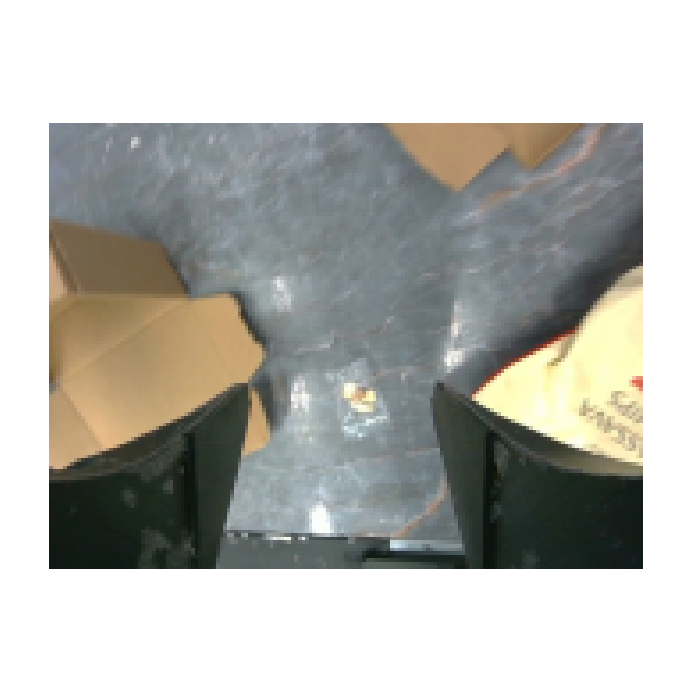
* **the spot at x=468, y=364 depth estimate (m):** 0.27
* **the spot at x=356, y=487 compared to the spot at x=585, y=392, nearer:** spot at x=585, y=392
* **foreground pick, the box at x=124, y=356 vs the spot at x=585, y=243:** spot at x=585, y=243
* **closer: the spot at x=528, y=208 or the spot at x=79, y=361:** spot at x=528, y=208
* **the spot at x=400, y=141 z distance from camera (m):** 0.25
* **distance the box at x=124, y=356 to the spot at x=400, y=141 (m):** 0.30
